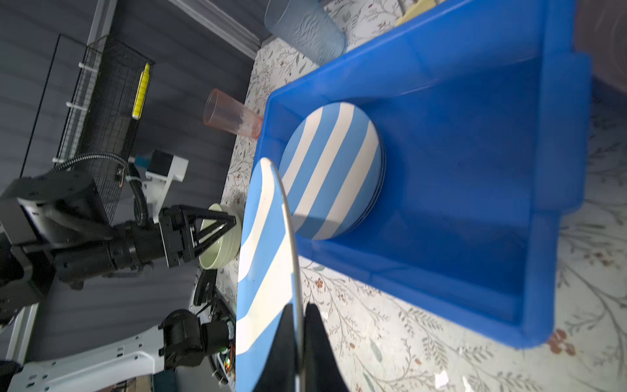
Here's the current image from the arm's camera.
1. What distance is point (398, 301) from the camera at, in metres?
0.267 metres
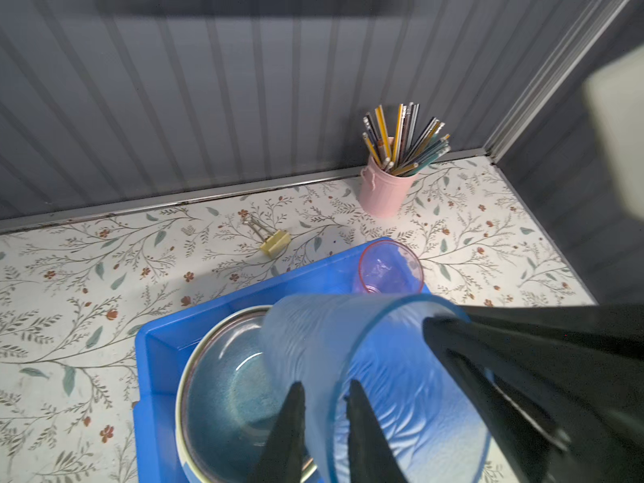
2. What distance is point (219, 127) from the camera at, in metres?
0.471 metres
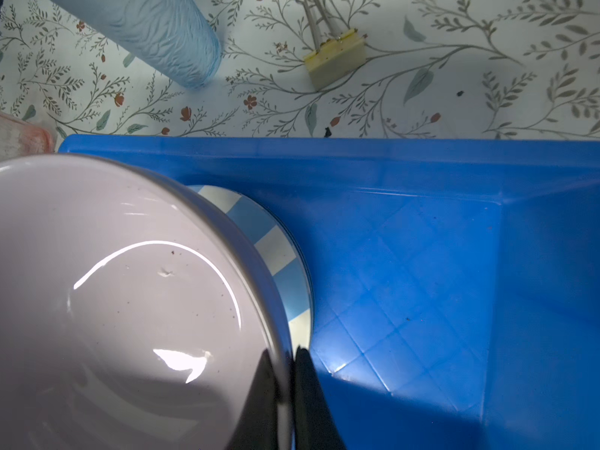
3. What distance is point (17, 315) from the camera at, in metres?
0.105 metres
